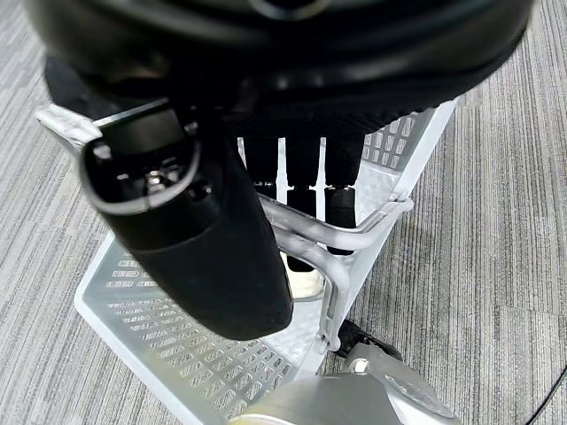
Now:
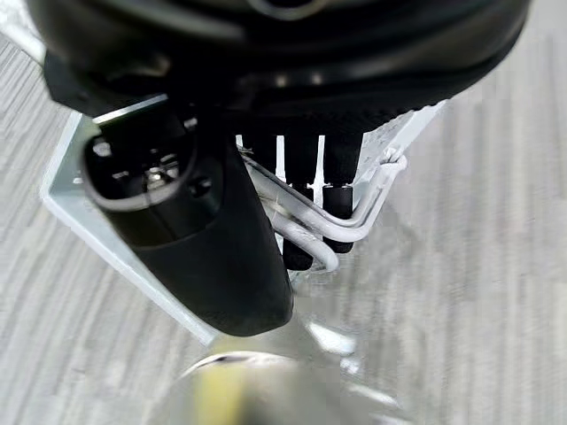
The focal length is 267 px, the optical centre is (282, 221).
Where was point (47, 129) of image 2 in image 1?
[30, 171]
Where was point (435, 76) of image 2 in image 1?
on the gripper
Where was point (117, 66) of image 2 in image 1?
on the gripper
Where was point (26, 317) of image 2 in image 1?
[9, 367]
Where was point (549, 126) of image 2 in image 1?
[546, 130]
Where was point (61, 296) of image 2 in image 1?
[40, 345]
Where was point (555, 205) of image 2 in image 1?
[558, 223]
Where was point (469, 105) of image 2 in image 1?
[453, 115]
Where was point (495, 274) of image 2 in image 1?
[493, 309]
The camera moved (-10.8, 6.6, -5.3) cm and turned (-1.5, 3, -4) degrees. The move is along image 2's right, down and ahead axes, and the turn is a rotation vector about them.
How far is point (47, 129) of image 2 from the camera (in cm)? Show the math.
In image 1: (30, 171)
Lens distortion: small
Corrected for the turn = (30, 171) rotated by (1.5, -3, 4) degrees = (5, 142)
Shift in x = 5 − 47 = -42 px
Pixels from centre = 5 − 282 = -277 px
Depth = (focal length × move right − pixels from centre × move ahead) / shift = (267 × (-10.8) − (-277) × (-5.3)) / (-42) = (-2883.6 − 1468.1) / (-42) = -4351.7 / (-42) = 103.6 cm
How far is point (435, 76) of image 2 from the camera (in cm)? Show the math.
In image 1: it moves with the camera, so can't triangulate
Estimated depth ≈ 5.3 cm
